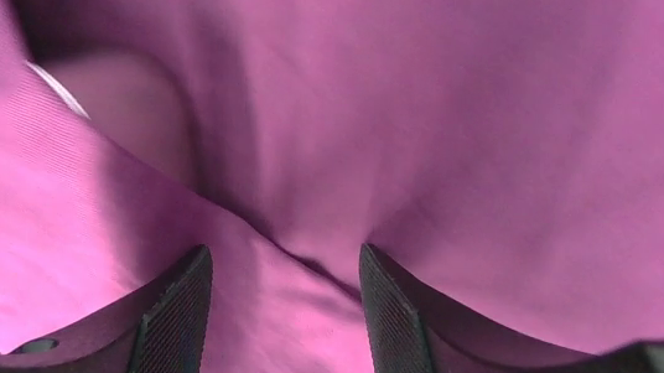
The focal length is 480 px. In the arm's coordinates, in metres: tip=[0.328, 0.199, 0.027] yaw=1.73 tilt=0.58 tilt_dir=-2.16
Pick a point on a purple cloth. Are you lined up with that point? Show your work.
Purple cloth: at (445, 81)
Where the gripper would land: (296, 243)
Gap right in the image: about 0.040 m
Gap up in the image: about 0.057 m
Image right, in the arm's axes = (cos(yaw), sin(yaw)) = (cos(1.73), sin(1.73)) = (-0.159, 0.987)
Image up, in the arm's axes = (-sin(yaw), cos(yaw)) = (-0.987, -0.159)
Move = gap right * image right + gap up * image up = 0.040 * (-0.159, 0.987) + 0.057 * (-0.987, -0.159) = (-0.063, 0.030) m
Target = tip + move = (0.328, 0.199) + (-0.063, 0.030) = (0.265, 0.229) m
Distance to move = sqrt((-0.063)^2 + 0.030^2) = 0.070 m
Lined up (within 0.02 m)? 0.070 >= 0.02, so no
